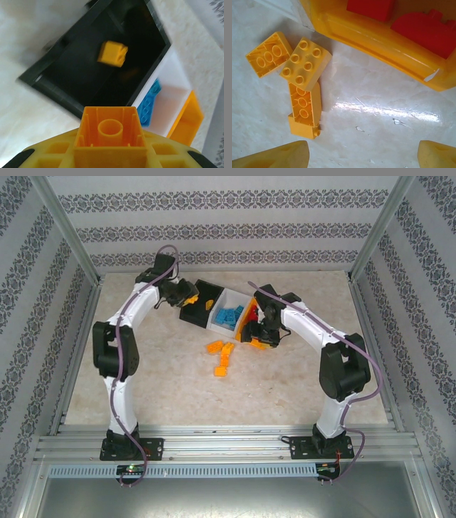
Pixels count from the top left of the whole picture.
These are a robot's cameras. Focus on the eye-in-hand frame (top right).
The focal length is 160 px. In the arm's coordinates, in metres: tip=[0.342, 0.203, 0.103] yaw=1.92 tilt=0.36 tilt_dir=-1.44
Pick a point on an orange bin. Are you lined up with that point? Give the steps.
Orange bin: pixel (386, 43)
Spot straight below the gripper: (392, 90)
Gap right in the image ≈ 0.001 m
Gap up in the image ≈ 0.055 m
Image right, in the arm's axes = (cos(yaw), sin(yaw)) = (cos(1.92), sin(1.92)) = (-0.342, 0.940)
Image up, in the arm's axes = (-sin(yaw), cos(yaw)) = (-0.940, -0.342)
Move = gap right * image right + gap up * image up = 0.001 * (-0.342, 0.940) + 0.055 * (-0.940, -0.342) = (-0.052, -0.018) m
New position = tip + move = (0.342, 0.203) + (-0.052, -0.018) = (0.290, 0.185) m
Distance to move = sqrt((-0.052)^2 + (-0.018)^2) = 0.055 m
Lined up (within 0.02 m)? 0.055 >= 0.02, so no
